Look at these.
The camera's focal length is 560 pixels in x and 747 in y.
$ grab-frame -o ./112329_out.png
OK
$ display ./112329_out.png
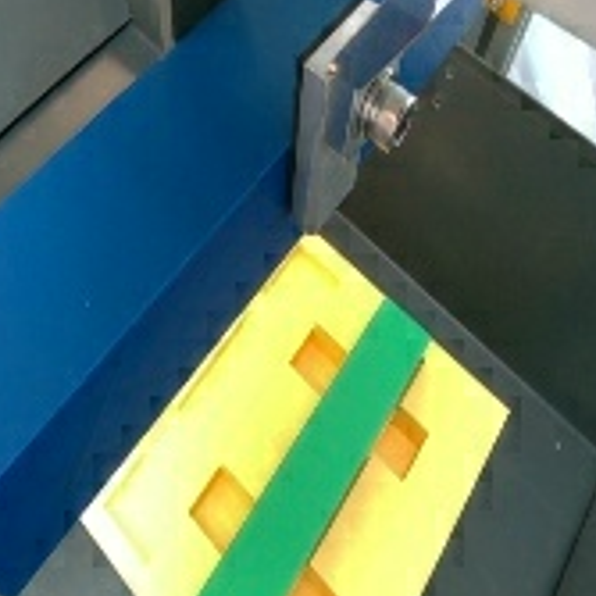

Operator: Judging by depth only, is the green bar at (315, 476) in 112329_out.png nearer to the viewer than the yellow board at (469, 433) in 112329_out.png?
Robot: yep
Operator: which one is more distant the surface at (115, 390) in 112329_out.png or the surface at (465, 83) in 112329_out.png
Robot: the surface at (465, 83) in 112329_out.png
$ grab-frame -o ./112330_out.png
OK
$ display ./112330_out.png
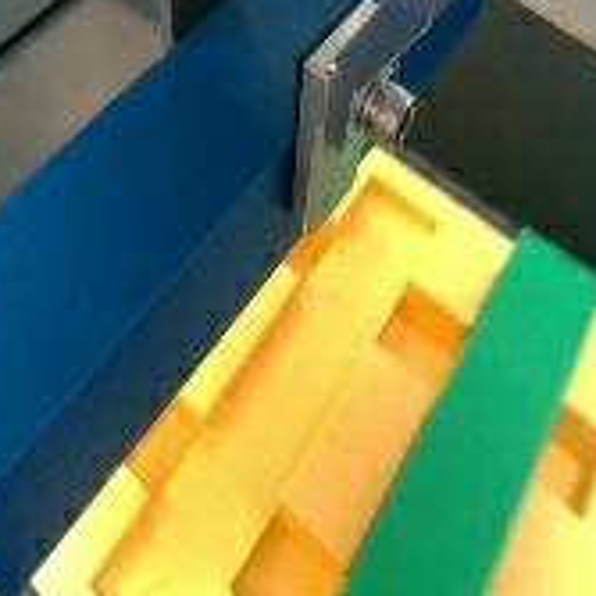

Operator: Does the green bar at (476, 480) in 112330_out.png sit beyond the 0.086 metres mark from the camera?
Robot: yep
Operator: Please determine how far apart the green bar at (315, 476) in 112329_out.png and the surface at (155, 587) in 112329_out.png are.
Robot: 0.107 metres
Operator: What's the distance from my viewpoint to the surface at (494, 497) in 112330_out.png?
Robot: 0.206 metres
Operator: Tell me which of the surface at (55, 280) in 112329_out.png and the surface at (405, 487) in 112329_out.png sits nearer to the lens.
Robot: the surface at (55, 280) in 112329_out.png
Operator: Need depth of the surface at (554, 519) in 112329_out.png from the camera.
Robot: 0.434 metres
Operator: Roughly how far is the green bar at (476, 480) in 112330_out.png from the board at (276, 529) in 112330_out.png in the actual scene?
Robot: 0.083 metres
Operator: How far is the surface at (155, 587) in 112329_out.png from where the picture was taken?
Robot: 0.329 metres
